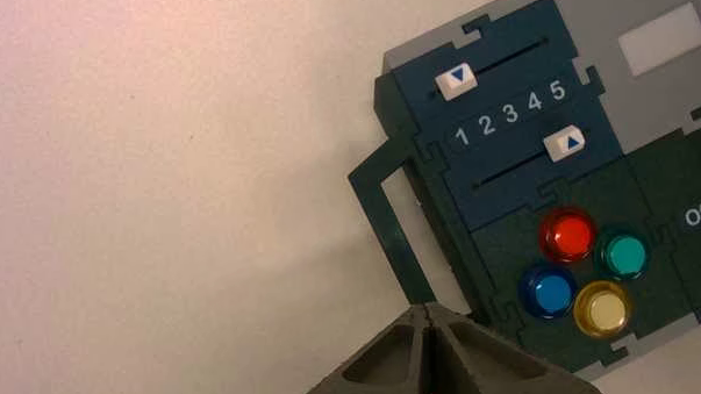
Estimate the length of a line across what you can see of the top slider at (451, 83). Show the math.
Actual size ≈ 1.9 cm
Opposite edges: (439, 90), (472, 73)
Size in pixels = √((472 − 439)² + (90 − 73)²) = 37 px
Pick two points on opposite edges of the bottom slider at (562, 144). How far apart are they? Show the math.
Actual size ≈ 2.0 cm
Opposite edges: (547, 152), (582, 134)
Size in pixels = √((582 − 547)² + (152 − 134)²) = 39 px
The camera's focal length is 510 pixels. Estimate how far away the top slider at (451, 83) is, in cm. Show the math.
Distance from the camera = focal length × actual size ÷ size in pixels = 510 × 1.9 ÷ 37 = 26.2 cm
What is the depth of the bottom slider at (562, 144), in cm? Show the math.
Distance from the camera = focal length × actual size ÷ size in pixels = 510 × 2.0 ÷ 39 = 26.2 cm
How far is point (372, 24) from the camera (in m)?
0.357
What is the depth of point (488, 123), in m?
0.278
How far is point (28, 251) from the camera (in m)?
0.352
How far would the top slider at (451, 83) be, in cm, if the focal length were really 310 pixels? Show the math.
Distance from the camera = focal length × actual size ÷ size in pixels = 310 × 1.9 ÷ 37 = 15.9 cm
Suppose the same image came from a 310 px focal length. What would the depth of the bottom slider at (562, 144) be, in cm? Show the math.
Distance from the camera = focal length × actual size ÷ size in pixels = 310 × 2.0 ÷ 39 = 15.9 cm
